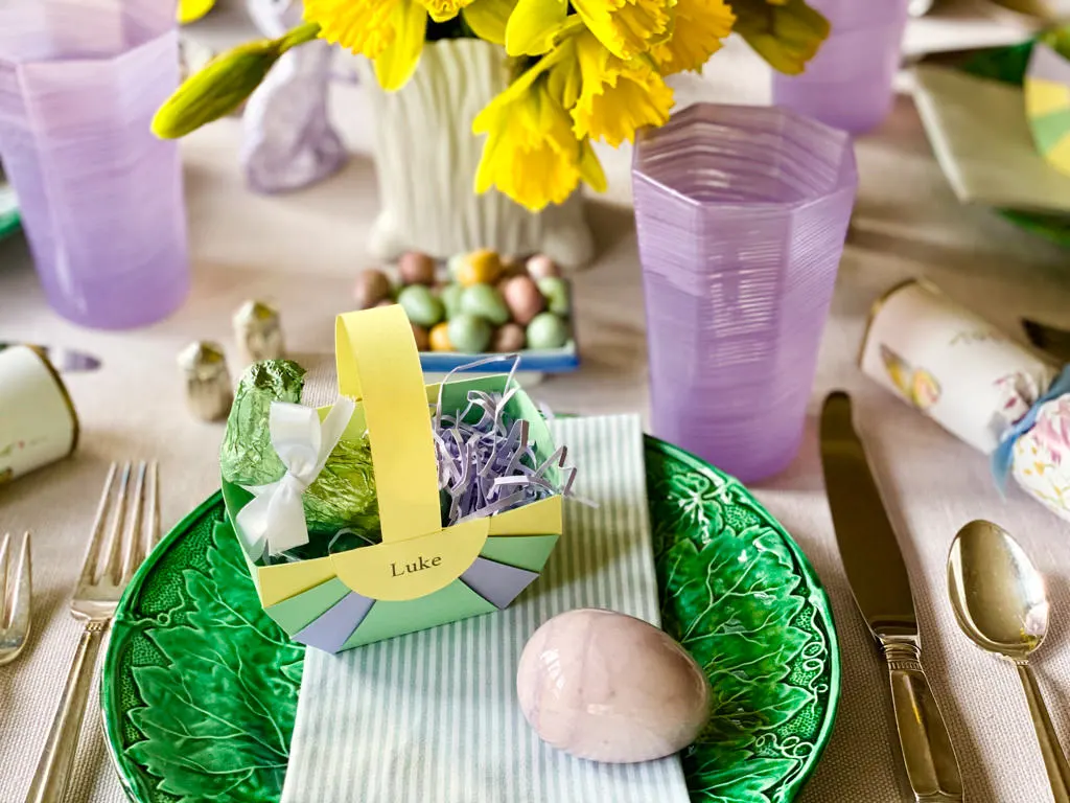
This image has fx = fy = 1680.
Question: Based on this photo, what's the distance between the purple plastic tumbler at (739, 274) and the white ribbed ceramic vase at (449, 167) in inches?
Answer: About 7.4 inches.

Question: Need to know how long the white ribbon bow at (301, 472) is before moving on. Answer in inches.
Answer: About 2.2 inches.

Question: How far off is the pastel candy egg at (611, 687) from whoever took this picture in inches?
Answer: About 19.9 inches.

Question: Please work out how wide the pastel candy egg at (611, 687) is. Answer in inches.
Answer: About 1.8 inches.

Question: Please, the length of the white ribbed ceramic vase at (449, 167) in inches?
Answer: About 5.0 inches.

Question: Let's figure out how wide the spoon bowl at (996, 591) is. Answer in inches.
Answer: About 1.3 inches.

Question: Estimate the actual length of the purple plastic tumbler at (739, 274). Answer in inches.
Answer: About 5.3 inches.

